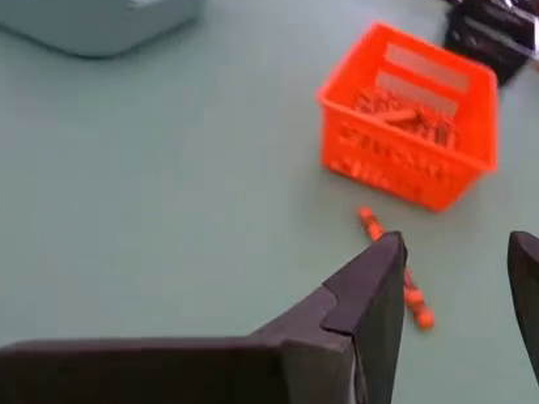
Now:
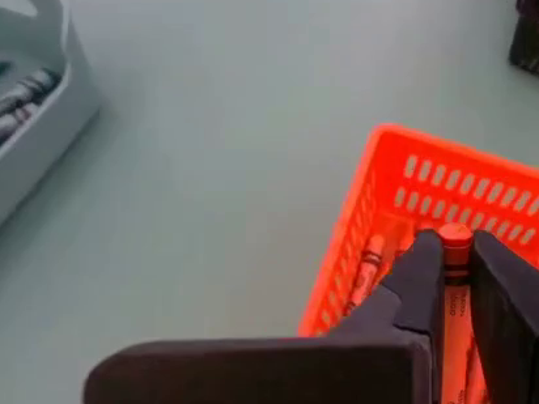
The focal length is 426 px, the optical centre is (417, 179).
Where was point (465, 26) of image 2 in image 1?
hidden
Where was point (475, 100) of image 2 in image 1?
hidden
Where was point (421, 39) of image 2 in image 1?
hidden
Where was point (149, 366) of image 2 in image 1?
on the gripper
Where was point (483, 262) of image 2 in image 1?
on the gripper
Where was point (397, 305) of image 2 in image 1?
on the gripper
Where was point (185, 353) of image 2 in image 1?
on the gripper
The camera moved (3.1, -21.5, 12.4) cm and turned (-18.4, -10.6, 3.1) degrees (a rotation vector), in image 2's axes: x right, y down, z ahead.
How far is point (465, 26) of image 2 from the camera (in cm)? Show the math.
Match in image 1: hidden, so can't triangulate
Depth by eye ~ 34.1 cm
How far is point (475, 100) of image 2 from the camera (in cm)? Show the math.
Match in image 1: hidden, so can't triangulate
Depth by eye ~ 30.3 cm
